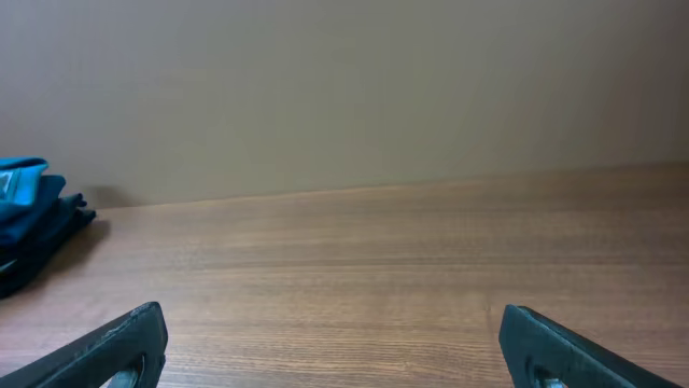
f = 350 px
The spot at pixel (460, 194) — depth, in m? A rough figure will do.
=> about 0.55 m
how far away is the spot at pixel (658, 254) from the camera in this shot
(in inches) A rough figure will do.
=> about 14 in
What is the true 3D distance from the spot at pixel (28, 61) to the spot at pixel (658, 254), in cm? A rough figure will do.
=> about 97 cm
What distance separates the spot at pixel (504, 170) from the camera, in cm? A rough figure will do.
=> about 58 cm
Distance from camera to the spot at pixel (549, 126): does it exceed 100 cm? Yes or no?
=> no
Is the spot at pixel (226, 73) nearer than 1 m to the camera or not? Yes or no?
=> yes
